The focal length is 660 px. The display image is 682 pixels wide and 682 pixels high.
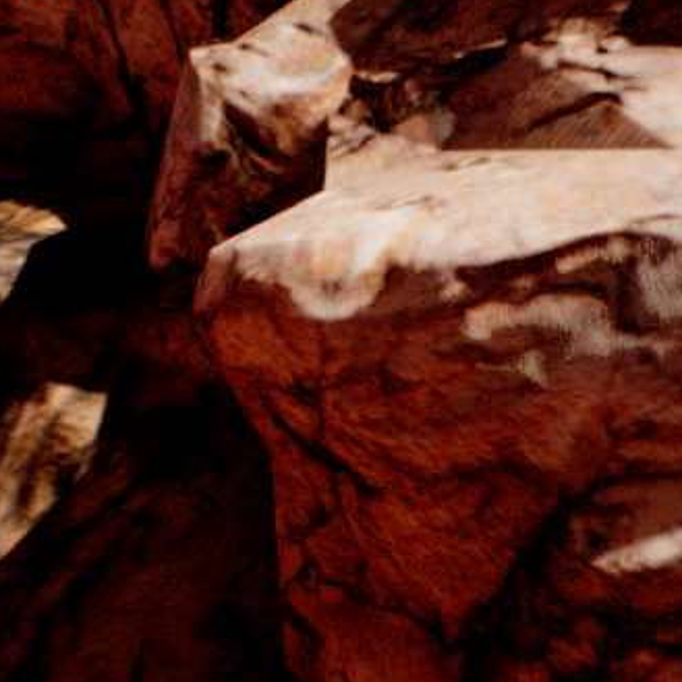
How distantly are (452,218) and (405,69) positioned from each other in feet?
17.5

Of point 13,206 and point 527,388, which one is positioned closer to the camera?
point 527,388

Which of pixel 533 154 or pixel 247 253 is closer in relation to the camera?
pixel 247 253

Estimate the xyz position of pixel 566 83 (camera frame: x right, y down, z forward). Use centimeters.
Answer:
(325, -360, 934)

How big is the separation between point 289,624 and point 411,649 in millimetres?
2183

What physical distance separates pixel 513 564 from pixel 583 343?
223 centimetres

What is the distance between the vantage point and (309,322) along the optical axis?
6.55m

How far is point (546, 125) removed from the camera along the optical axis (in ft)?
30.3

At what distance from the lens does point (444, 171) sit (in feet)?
31.0

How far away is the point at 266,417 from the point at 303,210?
9.22ft

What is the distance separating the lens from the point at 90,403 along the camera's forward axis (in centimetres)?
1180

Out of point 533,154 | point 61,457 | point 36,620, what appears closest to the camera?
point 533,154

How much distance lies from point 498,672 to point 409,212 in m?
4.99

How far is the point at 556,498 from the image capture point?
5834 millimetres

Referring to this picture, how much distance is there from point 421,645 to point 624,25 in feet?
30.9

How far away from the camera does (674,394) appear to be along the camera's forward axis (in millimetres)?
5242

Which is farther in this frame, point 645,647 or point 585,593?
point 585,593

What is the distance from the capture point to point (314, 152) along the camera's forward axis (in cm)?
1140

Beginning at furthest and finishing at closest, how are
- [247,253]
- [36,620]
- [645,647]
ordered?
[36,620], [247,253], [645,647]

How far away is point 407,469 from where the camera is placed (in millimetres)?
6783

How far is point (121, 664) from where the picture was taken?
9434mm

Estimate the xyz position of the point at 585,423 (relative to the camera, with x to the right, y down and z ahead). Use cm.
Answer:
(218, 74, 556)

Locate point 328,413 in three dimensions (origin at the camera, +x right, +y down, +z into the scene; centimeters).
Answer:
(-8, 79, 708)
